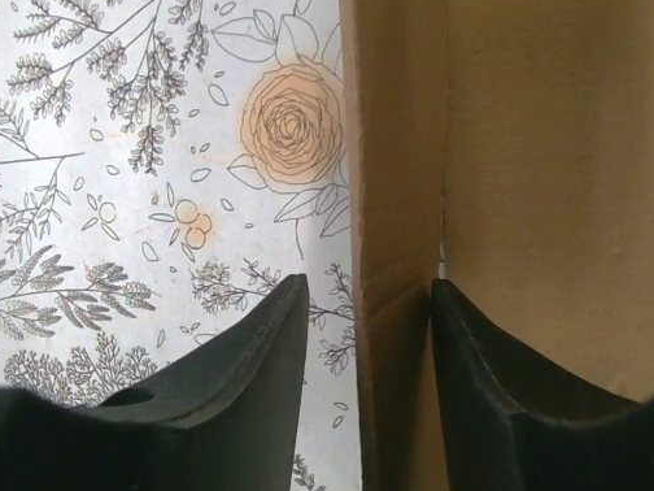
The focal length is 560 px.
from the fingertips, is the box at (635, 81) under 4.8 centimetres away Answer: no
